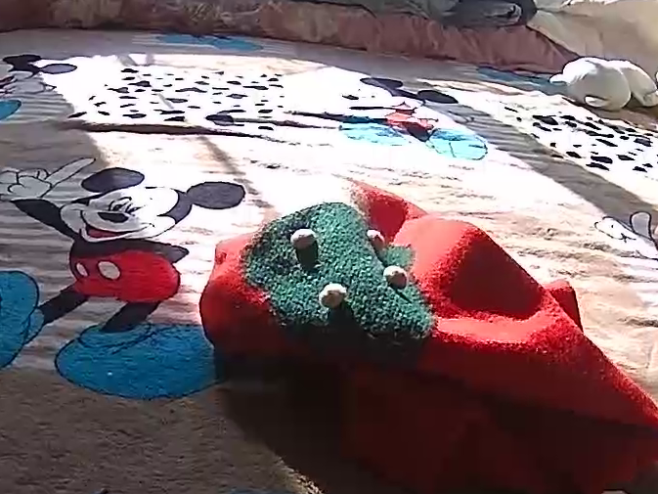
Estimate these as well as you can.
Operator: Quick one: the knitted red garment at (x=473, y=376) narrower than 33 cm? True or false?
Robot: true
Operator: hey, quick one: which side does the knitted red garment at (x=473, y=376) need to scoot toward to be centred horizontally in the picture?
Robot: left
